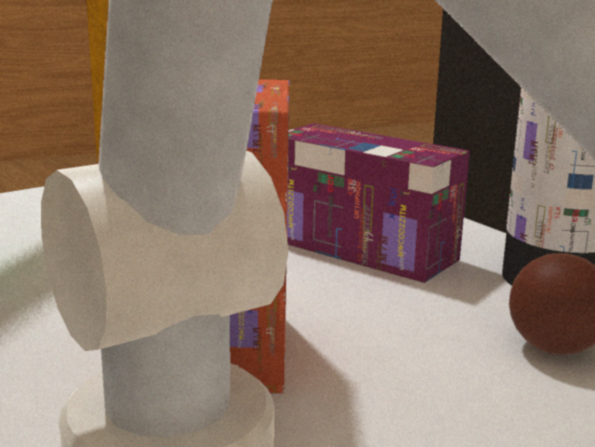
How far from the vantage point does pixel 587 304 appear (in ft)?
1.711

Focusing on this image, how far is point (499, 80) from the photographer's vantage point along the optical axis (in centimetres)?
111.7

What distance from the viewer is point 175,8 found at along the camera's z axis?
0.996 feet

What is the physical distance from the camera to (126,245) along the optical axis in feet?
1.138

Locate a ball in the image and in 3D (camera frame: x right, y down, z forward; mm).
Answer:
(555, 304), at (161, 50, 523)

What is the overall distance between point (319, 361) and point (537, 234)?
0.680 ft

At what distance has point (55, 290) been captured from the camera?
40.4 centimetres

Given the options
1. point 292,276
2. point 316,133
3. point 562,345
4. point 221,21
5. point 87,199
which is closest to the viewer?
point 221,21

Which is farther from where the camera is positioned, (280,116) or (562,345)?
(562,345)

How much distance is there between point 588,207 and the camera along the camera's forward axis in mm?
614

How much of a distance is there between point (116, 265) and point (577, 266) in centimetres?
31.5

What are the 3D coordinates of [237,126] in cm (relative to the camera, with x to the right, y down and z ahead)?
(-2.5, -4.0, 34.6)

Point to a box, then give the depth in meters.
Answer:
(376, 199), 0.673 meters

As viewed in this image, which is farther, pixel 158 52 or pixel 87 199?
pixel 87 199

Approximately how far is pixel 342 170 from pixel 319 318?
0.141 m

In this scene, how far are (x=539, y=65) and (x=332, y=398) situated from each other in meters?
0.268

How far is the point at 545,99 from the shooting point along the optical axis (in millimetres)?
311

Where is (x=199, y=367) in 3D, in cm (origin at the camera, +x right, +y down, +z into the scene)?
(-4.6, 6.7, 39.3)

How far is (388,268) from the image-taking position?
2.243 feet
